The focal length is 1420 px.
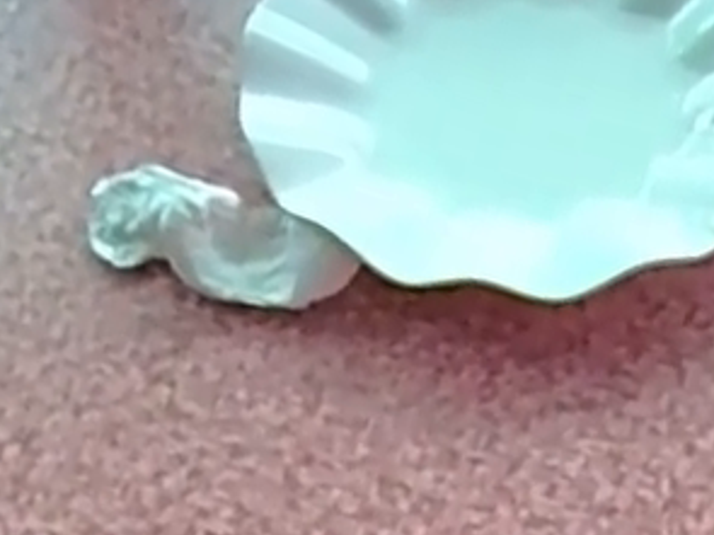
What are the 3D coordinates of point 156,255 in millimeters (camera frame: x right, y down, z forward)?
(-62, -4, 450)

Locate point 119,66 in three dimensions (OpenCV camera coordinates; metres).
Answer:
(-0.083, -0.071, 0.514)

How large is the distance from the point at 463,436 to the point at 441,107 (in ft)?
0.403

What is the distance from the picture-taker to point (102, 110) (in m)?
0.503

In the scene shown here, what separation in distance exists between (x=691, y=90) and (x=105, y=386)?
0.691 ft

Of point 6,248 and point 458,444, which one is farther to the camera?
point 6,248

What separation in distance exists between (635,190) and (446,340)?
78 mm

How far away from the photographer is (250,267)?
17.32 inches

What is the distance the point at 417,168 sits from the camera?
1.507ft

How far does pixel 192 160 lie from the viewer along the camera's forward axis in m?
0.485

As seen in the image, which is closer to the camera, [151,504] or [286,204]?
[151,504]

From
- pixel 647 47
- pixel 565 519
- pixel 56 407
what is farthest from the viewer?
pixel 647 47

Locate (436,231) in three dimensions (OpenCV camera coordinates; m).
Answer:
(0.025, -0.011, 0.444)

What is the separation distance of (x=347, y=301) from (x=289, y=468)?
2.30 inches

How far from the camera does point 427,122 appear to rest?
1.548 feet

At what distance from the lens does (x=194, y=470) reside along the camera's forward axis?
411 millimetres

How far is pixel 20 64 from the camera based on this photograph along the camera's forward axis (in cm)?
52.0

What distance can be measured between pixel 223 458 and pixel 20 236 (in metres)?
0.112

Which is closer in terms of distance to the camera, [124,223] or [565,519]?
[565,519]

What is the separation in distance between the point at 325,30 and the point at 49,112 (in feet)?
0.328

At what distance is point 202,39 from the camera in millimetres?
516

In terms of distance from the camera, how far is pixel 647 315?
424 millimetres

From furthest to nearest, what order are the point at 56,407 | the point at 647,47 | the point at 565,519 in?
the point at 647,47, the point at 56,407, the point at 565,519
